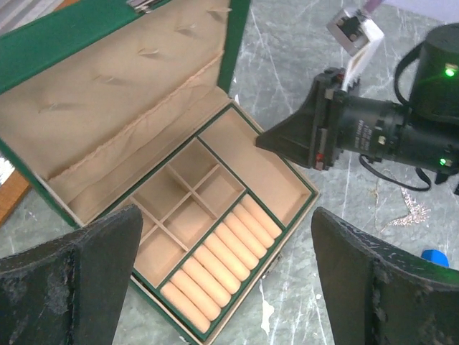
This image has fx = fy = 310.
To avoid the lid at pixel <72, 89>, the gripper should sidestep right.
On the horizontal axis of the image, the gripper is positioned relative to the box at pixel <92, 93> on the right.
